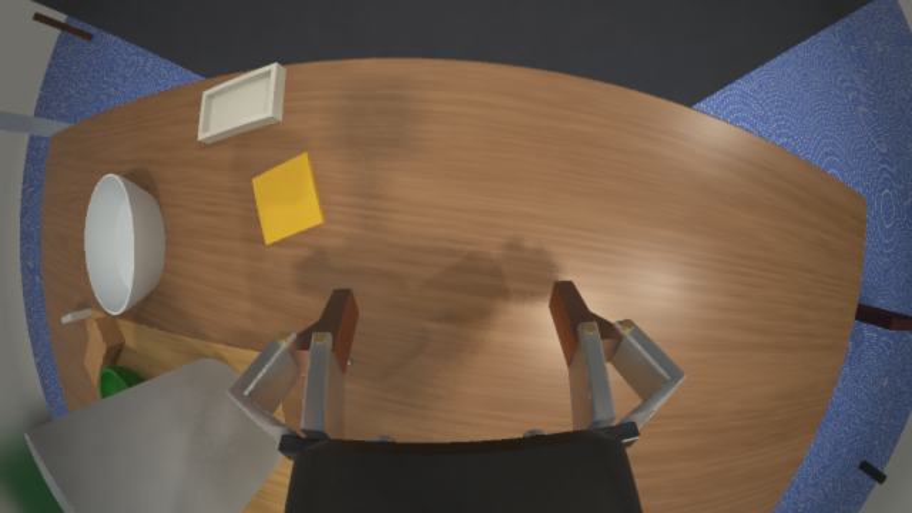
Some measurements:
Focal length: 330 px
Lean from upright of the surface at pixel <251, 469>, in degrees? 2
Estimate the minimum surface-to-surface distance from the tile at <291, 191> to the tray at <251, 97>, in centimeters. 3.1
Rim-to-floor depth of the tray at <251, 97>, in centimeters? 0.8
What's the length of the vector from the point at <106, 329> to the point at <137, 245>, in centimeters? 16.1
